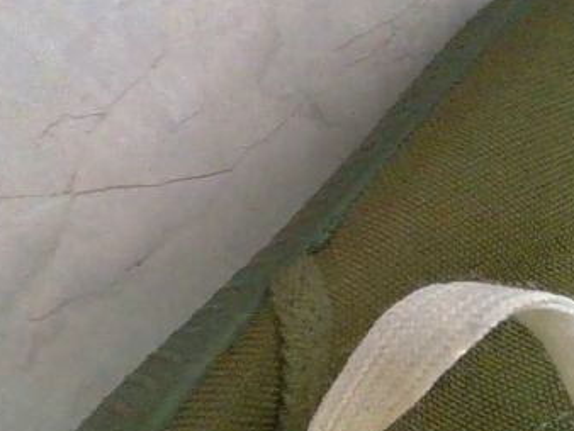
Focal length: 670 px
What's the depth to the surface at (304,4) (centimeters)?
In camera coordinates, the surface at (304,4) has a depth of 13.8 centimeters.

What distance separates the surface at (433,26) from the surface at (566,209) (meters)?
The distance of the surface at (433,26) from the surface at (566,209) is about 0.065 meters.

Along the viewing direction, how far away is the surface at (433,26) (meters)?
The surface at (433,26) lies at roughly 0.158 meters from the camera.

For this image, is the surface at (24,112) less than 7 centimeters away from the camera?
no

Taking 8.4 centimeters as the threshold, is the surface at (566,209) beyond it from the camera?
yes

